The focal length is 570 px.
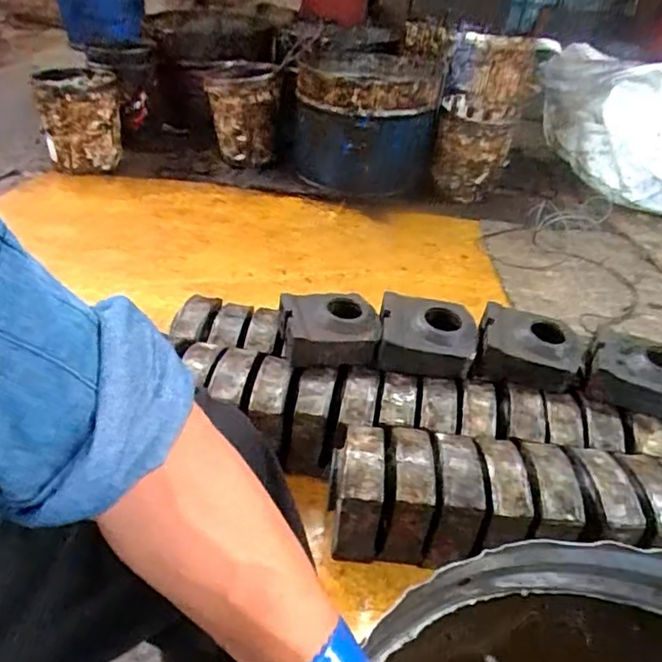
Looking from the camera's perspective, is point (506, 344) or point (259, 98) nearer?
point (506, 344)

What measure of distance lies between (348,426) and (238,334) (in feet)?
1.261

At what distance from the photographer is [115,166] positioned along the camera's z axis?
8.387 ft

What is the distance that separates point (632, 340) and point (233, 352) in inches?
31.85

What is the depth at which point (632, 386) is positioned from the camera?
3.489 ft

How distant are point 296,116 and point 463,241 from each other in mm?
1056

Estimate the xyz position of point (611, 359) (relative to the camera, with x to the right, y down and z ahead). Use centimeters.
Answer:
(53.5, 5.4, 109.5)

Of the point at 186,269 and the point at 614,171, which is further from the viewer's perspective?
the point at 614,171

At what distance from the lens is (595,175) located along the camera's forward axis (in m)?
2.571

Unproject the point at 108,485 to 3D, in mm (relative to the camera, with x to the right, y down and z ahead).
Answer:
(-118, 82, 303)

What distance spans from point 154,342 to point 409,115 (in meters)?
2.016

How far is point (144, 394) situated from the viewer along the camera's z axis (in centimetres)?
31.0

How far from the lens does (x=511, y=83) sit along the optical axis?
239.1cm

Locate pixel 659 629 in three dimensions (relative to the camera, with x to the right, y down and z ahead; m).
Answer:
(0.321, 0.291, 0.559)

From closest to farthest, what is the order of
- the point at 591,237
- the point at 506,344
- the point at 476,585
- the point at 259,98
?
the point at 476,585 < the point at 506,344 < the point at 591,237 < the point at 259,98

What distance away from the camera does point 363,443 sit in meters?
0.956

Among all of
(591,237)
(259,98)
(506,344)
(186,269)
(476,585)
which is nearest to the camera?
(476,585)

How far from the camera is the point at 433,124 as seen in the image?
2.192 metres

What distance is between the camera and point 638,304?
72.06 inches

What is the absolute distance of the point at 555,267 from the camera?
2016 millimetres

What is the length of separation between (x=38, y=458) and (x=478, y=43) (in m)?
2.379

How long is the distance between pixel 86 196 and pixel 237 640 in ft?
8.171
